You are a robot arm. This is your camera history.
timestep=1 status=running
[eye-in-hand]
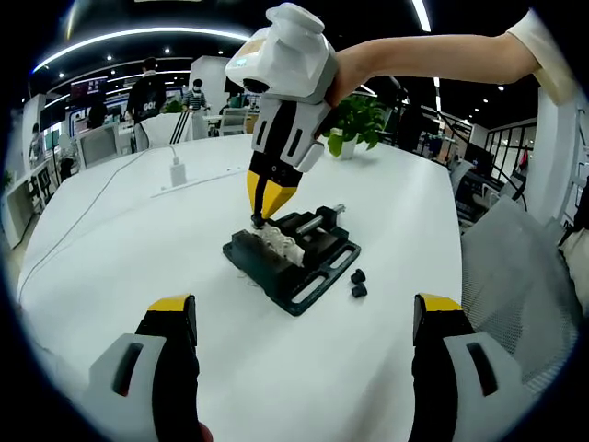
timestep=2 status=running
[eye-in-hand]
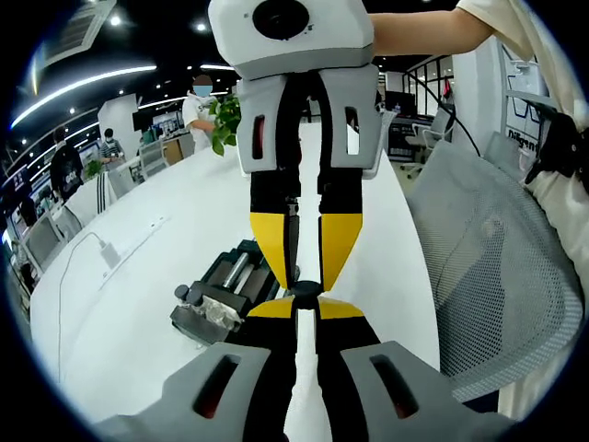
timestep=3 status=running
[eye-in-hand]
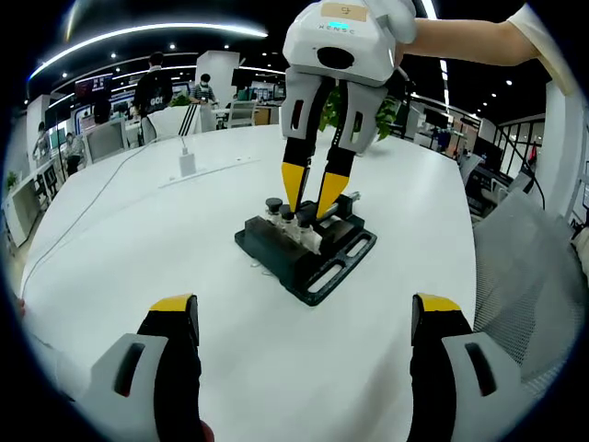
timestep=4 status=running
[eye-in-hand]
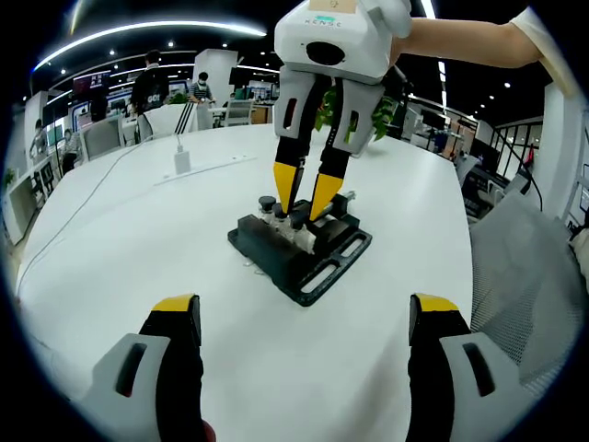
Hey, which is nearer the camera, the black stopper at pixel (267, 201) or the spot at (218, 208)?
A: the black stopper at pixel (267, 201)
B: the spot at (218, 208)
A
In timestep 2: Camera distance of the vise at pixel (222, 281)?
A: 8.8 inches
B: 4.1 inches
A
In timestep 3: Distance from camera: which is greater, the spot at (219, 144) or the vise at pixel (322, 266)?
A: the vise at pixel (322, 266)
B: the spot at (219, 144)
B
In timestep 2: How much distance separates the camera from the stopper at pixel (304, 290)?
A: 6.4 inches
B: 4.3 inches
B
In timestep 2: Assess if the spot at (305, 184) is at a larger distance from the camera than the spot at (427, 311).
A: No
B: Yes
B
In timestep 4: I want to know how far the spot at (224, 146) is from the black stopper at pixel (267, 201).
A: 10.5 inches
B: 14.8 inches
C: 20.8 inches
C
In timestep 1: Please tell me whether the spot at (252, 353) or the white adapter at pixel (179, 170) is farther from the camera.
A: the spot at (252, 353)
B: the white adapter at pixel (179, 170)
B
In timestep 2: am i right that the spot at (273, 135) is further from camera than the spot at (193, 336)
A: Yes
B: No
B
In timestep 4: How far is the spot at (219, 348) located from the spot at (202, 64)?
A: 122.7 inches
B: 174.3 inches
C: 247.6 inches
C
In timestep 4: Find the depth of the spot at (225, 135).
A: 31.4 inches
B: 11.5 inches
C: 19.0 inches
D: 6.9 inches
A
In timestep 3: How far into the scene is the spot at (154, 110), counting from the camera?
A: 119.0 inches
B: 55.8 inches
B
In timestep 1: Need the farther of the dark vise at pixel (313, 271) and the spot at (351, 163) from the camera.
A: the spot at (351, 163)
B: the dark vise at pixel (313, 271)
A
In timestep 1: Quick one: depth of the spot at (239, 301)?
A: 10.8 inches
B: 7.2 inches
B
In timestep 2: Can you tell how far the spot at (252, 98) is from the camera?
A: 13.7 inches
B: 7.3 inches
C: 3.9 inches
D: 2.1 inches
C
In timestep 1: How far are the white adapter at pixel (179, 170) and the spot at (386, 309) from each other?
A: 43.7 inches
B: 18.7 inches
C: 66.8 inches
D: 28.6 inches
B
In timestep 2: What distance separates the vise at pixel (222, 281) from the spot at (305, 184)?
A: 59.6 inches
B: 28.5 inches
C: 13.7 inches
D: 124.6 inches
C
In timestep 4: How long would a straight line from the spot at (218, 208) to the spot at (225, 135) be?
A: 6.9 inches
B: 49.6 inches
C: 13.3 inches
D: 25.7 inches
D
